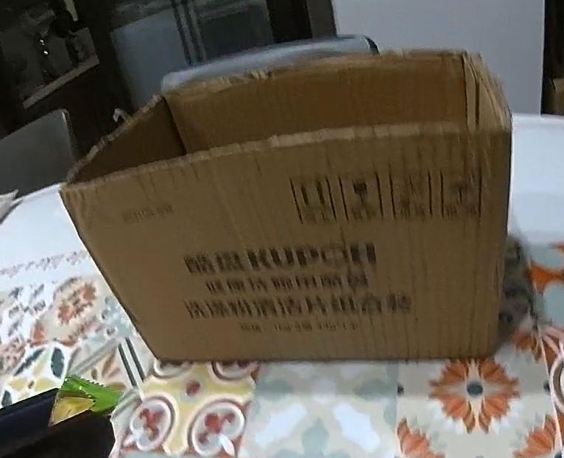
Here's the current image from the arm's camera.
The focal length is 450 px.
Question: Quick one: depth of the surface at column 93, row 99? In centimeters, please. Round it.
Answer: 243

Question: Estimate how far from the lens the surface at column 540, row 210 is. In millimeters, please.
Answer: 359

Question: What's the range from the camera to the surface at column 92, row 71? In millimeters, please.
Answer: 2402

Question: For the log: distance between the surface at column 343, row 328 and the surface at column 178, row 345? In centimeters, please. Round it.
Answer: 12

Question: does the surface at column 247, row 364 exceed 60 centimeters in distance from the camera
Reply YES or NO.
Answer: NO.

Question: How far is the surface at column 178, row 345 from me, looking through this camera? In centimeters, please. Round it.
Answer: 30

